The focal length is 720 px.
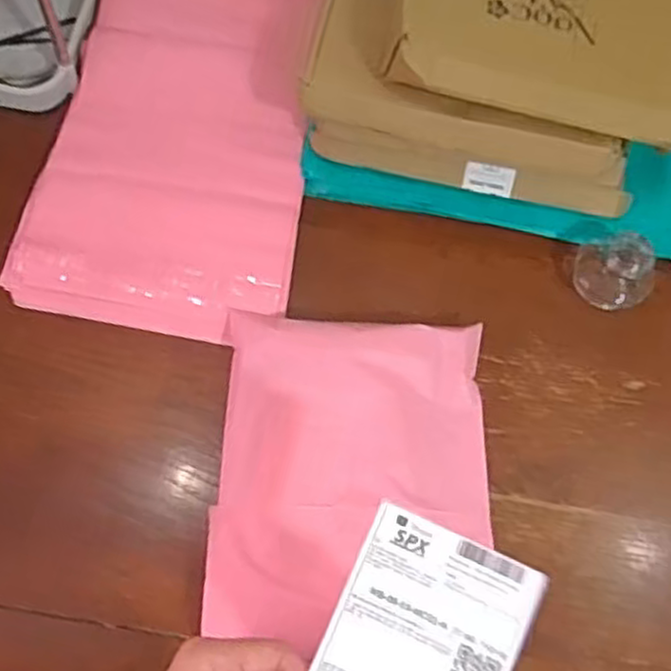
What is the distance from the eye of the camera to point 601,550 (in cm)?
66.8

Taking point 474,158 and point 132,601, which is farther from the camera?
point 474,158

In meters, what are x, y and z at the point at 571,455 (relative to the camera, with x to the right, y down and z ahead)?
(0.222, 0.113, 0.700)

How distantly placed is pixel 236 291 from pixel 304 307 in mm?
72

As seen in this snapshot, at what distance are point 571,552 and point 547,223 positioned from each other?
1.096 feet

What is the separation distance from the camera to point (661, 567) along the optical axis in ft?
2.170

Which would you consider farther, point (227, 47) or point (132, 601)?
point (227, 47)

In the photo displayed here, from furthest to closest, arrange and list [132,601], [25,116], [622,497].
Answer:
1. [25,116]
2. [622,497]
3. [132,601]

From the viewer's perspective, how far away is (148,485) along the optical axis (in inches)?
25.18

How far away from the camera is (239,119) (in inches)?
30.96

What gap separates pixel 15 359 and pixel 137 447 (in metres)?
0.151

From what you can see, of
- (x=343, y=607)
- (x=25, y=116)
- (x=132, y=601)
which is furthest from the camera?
(x=25, y=116)

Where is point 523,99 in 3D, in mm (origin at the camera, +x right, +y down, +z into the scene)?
(178, -225, 705)

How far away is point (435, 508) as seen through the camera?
2.050 ft

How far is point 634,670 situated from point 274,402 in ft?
1.247

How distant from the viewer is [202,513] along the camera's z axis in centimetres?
64.0

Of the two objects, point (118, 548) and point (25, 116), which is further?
point (25, 116)

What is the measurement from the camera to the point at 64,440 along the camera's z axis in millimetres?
638

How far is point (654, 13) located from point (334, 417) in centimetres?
49.5

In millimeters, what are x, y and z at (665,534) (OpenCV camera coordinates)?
(298, 180, 679)

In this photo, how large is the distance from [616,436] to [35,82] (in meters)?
0.704

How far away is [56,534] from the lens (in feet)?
2.003

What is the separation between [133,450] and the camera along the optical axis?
0.646m
